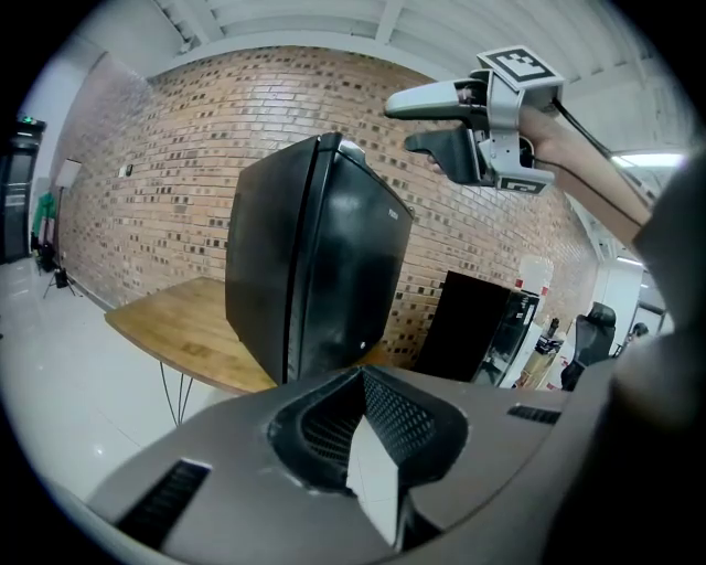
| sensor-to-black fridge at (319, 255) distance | 23 centimetres |
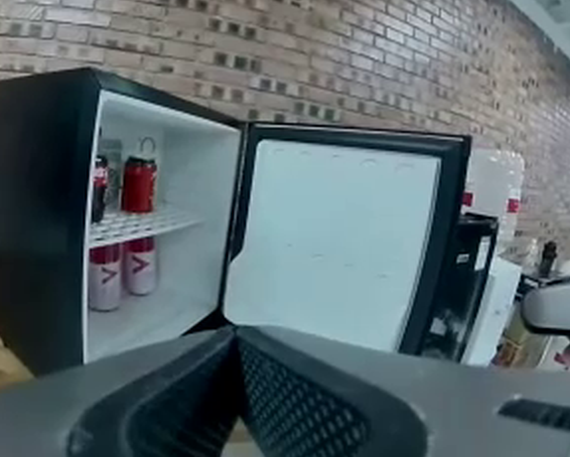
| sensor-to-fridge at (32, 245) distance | 31 centimetres |
